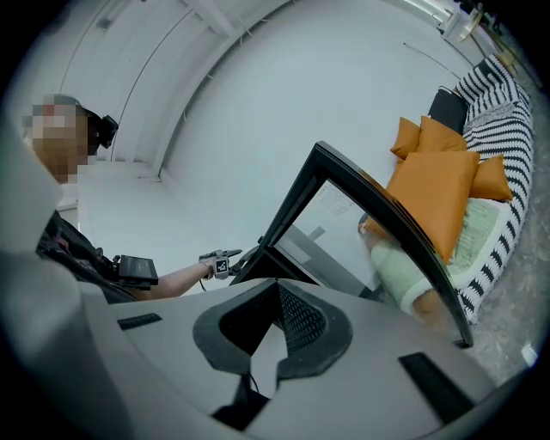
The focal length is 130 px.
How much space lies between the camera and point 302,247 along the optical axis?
14.42 inches

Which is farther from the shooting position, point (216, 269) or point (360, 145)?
point (360, 145)

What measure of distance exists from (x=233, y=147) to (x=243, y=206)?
555 millimetres

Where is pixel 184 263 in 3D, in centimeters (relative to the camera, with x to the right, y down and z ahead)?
(-71.5, 37.1, 86.7)

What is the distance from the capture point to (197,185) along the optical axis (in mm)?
1266

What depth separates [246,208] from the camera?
3.691 ft

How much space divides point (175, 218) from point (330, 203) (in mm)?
1459

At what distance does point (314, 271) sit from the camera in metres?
0.400

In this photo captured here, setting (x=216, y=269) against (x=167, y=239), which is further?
(x=167, y=239)

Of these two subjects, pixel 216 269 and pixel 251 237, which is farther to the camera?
pixel 251 237

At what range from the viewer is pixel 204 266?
44.6cm

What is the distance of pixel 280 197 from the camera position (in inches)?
40.20

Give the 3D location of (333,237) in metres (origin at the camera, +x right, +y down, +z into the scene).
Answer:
(0.133, 0.049, 0.281)

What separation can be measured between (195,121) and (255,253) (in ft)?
5.308

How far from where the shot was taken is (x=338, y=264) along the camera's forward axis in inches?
12.96

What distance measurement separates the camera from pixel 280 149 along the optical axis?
3.137 feet

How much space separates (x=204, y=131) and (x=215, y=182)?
1.933 ft

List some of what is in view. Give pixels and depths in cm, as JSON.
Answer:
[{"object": "fridge door", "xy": [379, 214], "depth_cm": 16.4}]
